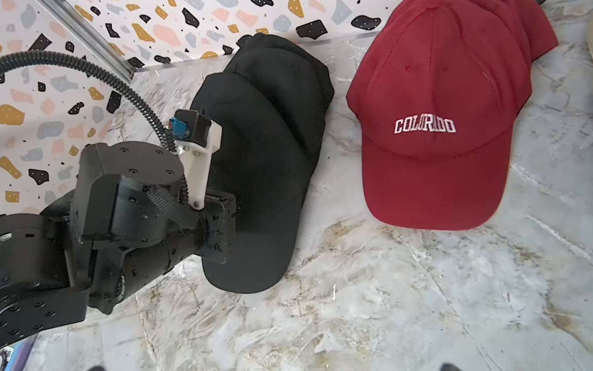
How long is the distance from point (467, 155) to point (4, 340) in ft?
1.479

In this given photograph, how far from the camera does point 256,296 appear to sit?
443mm

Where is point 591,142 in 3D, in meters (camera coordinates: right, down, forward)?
(0.312, -0.042, 0.377)

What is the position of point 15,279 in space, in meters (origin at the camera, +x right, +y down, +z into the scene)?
(-0.183, 0.057, 0.199)

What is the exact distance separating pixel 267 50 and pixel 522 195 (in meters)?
0.357

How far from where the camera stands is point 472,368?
32.9 cm

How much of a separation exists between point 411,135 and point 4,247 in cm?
39.3

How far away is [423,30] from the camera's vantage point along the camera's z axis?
37.3 cm

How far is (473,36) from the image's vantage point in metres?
0.371

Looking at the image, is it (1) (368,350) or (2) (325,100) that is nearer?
(1) (368,350)

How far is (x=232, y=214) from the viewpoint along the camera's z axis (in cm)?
35.1

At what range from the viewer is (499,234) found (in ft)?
1.213

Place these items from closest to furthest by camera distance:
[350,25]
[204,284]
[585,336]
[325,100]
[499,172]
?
1. [585,336]
2. [499,172]
3. [204,284]
4. [325,100]
5. [350,25]

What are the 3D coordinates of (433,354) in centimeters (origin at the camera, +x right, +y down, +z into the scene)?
(13.9, 16.1, 34.5)

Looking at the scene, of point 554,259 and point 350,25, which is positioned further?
point 350,25

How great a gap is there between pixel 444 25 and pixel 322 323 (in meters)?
0.339

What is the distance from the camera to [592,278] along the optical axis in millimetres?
327

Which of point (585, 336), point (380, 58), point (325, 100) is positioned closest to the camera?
point (585, 336)

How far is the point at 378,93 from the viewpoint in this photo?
41.8cm

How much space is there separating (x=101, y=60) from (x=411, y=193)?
2.625 ft

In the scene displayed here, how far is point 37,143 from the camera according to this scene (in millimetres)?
691

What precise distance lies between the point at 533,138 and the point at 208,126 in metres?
0.367
